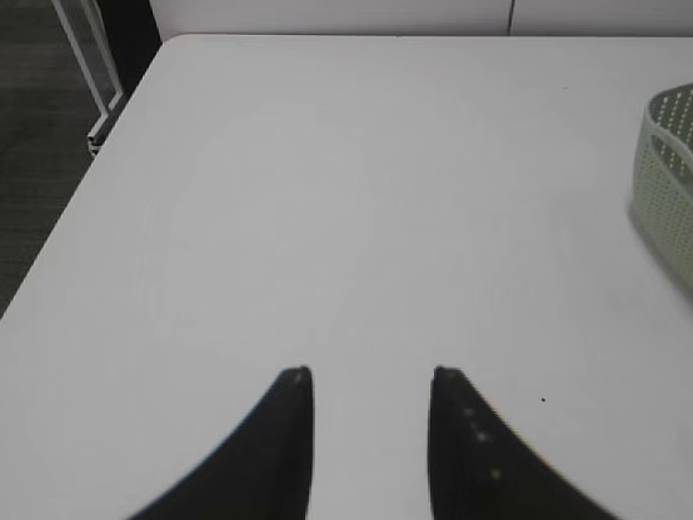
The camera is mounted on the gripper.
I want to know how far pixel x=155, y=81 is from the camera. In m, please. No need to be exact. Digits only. 0.62
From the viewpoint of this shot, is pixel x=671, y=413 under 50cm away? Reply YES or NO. YES
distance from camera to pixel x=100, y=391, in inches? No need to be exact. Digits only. 16
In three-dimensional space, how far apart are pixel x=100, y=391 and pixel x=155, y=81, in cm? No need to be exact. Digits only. 35
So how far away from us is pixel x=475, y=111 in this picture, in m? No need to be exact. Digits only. 0.55
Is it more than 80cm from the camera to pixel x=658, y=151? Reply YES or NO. NO
